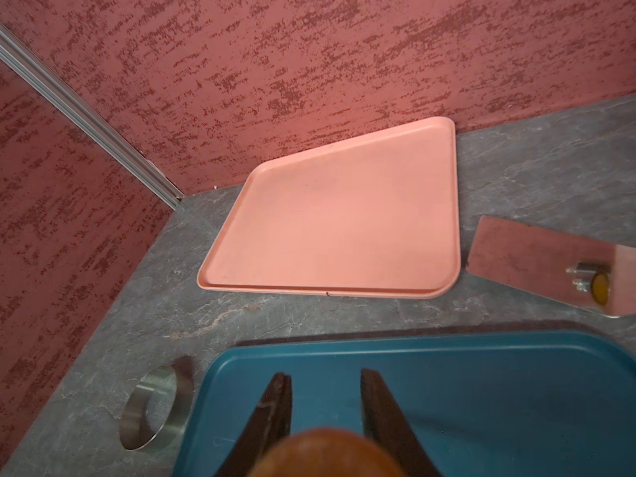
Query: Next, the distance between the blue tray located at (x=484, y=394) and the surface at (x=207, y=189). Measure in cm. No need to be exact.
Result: roughly 67 centimetres
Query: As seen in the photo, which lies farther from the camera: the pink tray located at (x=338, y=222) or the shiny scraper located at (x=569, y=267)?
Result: The pink tray, by depth.
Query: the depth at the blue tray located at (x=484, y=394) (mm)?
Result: 203 millimetres, roughly.
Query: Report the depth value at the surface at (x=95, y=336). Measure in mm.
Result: Approximately 501 millimetres.
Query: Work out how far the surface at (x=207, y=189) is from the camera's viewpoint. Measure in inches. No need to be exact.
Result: It's 27 inches away.
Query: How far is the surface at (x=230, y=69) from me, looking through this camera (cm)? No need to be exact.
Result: 42 centimetres, roughly.
